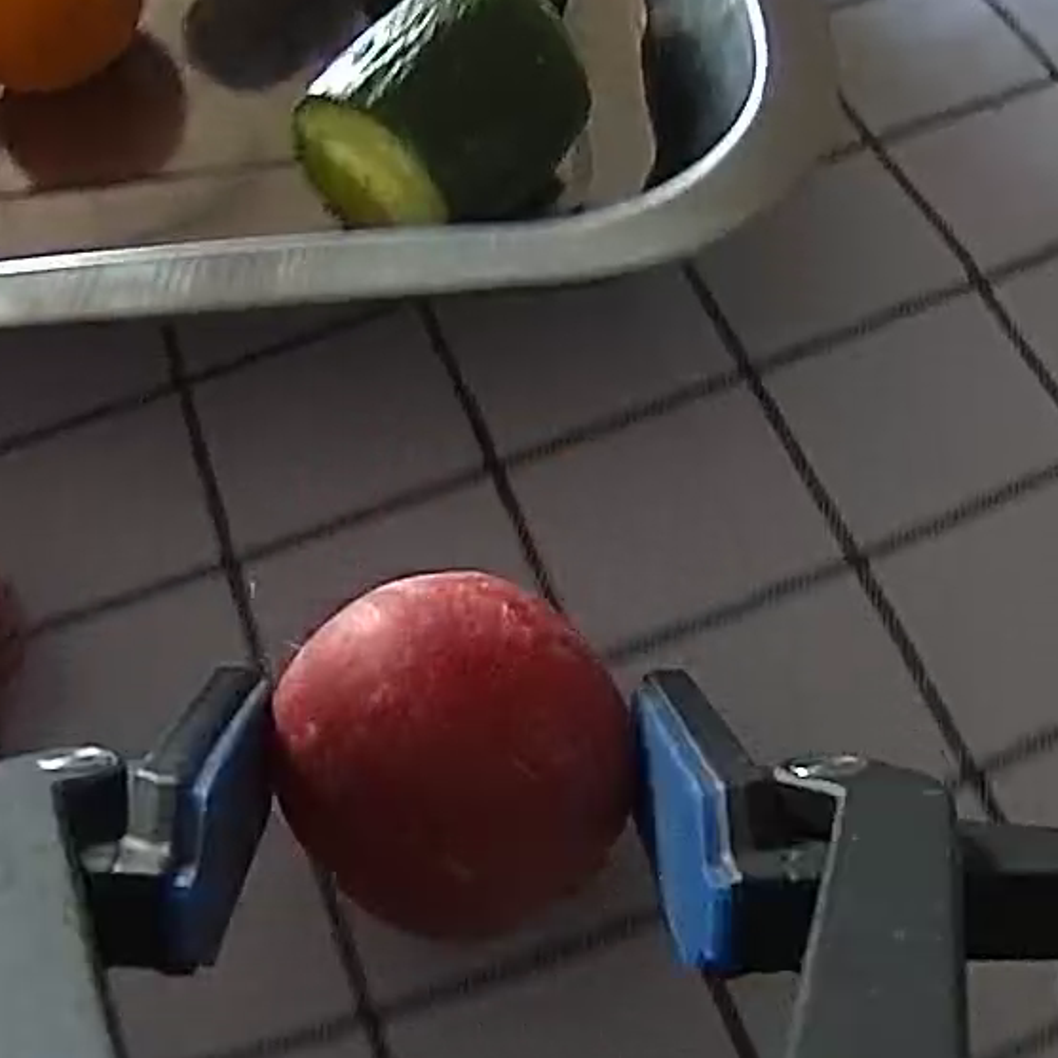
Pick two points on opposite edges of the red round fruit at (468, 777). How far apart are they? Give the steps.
Physical size ≈ 3.2 cm
Endpoints: (348, 608), (555, 899)
Apparent size = √((555 − 348)² + (899 − 608)²) = 357 px
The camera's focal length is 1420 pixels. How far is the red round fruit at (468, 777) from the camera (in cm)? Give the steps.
Depth = focal length × physical size / apparent size = 1420 × 3.2 / 357 = 12.7 cm
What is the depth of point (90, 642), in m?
0.196
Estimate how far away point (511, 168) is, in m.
0.213
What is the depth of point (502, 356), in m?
0.216
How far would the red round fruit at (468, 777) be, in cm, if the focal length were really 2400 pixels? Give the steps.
Depth = focal length × physical size / apparent size = 2400 × 3.2 / 357 = 21.5 cm
